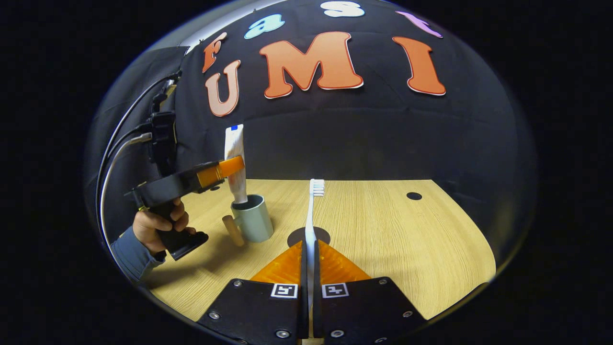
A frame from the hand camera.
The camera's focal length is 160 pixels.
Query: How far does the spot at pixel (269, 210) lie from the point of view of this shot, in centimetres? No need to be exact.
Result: 46 cm.
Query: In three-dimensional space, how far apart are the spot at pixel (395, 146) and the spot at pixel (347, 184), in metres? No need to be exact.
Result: 0.25 m.
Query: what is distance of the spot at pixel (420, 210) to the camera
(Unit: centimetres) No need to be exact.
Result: 34 cm.
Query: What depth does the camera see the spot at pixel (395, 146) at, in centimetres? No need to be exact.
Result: 47 cm.
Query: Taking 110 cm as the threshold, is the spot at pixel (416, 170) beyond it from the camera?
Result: No.
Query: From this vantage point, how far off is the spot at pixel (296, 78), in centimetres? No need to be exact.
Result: 45 cm.
